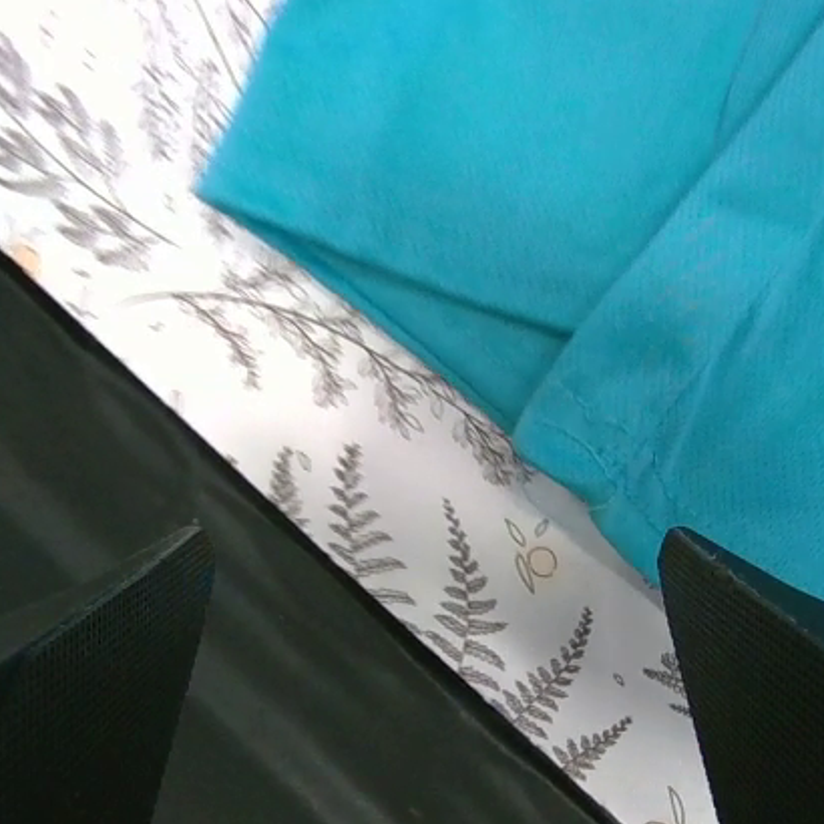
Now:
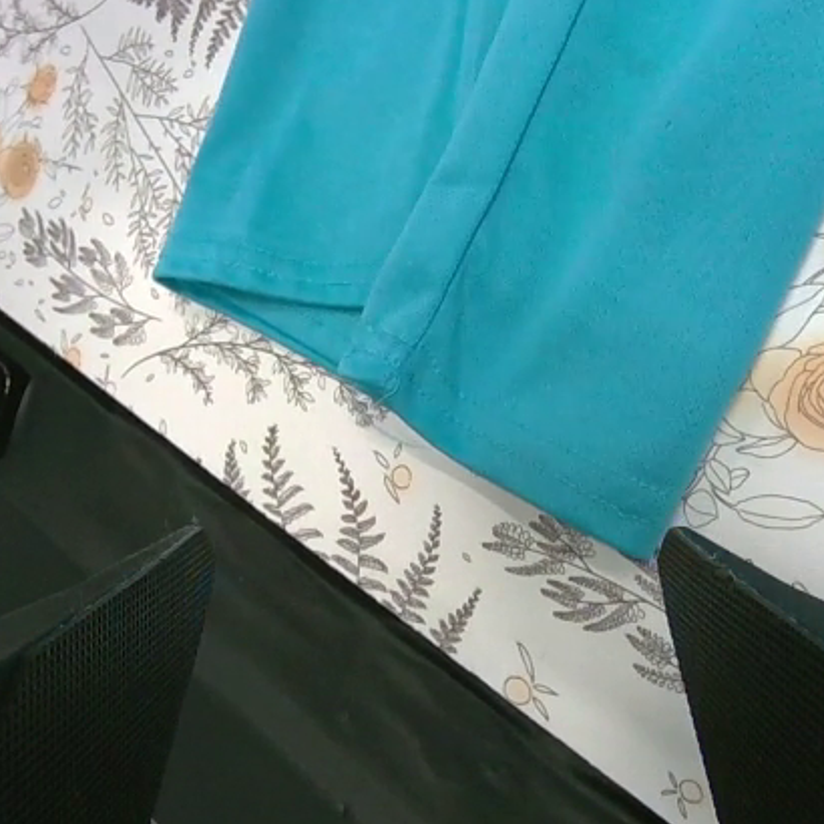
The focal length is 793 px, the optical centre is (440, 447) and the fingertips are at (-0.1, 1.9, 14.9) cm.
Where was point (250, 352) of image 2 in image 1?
[324, 334]
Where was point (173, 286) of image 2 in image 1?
[219, 210]
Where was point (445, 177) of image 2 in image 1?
[725, 193]
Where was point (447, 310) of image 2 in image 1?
[695, 403]
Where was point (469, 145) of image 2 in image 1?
[774, 154]
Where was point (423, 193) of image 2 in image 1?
[683, 204]
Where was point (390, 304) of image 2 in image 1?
[610, 367]
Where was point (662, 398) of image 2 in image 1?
out of view
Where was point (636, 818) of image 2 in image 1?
out of view
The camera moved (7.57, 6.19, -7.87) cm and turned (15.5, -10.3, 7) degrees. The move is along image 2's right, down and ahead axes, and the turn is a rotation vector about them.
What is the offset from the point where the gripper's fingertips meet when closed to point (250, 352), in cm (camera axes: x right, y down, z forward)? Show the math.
Match in image 1: (324, 334)
Lens distortion: small
Without the rotation = (324, 334) rotated by (-15.5, 10.3, -7) degrees = (468, 556)
Parallax in x = 468 - 250 = 218 px
Pixels from centre = 468 - 440 = 28 px
Depth = (focal length · move right - pixels from centre · move ahead) / parallax = (793 · 7.57 - 28 · (-7.87)) / 218 = (6003.01 - (-220.36)) / 218 = 6223.37 / 218 = 28.5 cm
Right of the camera = (x - centre x) · depth / focal length = (250 - 440) · 28.5 / 793 = -6.8 cm
Down from the camera = (y - centre y) · depth / focal length = (352 - 447) · 28.5 / 793 = -3.4 cm
Offset = (right, down, depth) - fingertips = (-6.8, -3.4, 28.5) - (-0.1, 1.9, 14.9) = (-6.7, -5.3, 13.6) cm
Between the fingers? no
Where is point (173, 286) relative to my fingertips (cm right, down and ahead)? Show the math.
Match in image 1: (219, 210)
Lens distortion: small
Without the rotation = (219, 210) rotated by (-15.5, 10.3, -7) degrees = (360, 453)
Parallax in x = 360 - 173 = 187 px
Pixels from centre = 360 - 440 = -80 px
Depth = (focal length · move right - pixels from centre · move ahead) / parallax = (793 · 7.57 - (-80) · (-7.87)) / 187 = (6003.01 - 629.6) / 187 = 5373.41 / 187 = 28.7 cm
Right of the camera = (x - centre x) · depth / focal length = (173 - 440) · 28.7 / 793 = -9.7 cm
Down from the camera = (y - centre y) · depth / focal length = (286 - 447) · 28.7 / 793 = -5.8 cm
Offset = (right, down, depth) - fingertips = (-9.7, -5.8, 28.7) - (-0.1, 1.9, 14.9) = (-9.6, -7.7, 13.8) cm
Between the fingers? no
